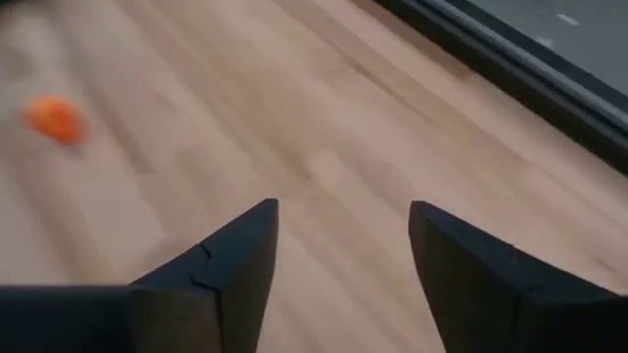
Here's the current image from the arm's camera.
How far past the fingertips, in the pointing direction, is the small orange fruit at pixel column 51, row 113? 0.161 meters ahead.
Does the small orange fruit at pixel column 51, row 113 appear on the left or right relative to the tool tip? Left!
